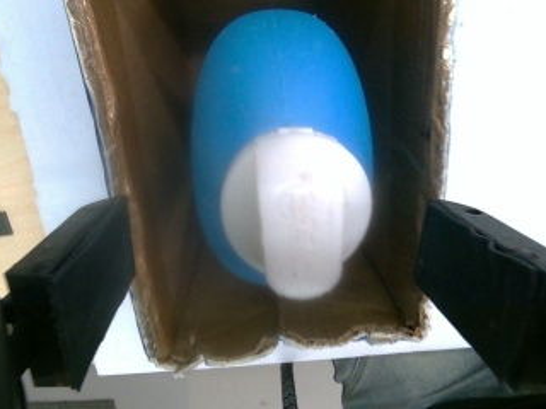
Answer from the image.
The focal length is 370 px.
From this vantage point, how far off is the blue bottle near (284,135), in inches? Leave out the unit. 2.6
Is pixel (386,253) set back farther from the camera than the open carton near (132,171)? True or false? true
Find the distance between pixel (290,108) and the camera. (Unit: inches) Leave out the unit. 2.9
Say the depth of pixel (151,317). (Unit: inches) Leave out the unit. 4.8
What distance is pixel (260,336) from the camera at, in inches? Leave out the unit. 5.2
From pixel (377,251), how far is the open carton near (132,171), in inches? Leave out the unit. 3.7
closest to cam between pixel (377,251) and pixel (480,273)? pixel (480,273)
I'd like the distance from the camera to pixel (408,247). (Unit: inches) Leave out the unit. 4.4
